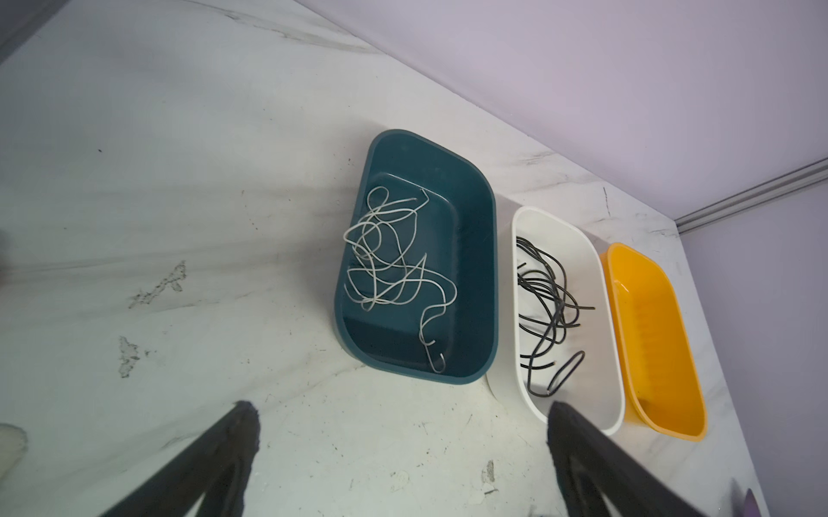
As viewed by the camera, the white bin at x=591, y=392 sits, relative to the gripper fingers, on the right.
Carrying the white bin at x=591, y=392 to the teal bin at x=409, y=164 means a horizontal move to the left in the frame.
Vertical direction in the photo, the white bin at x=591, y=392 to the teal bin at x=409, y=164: up.
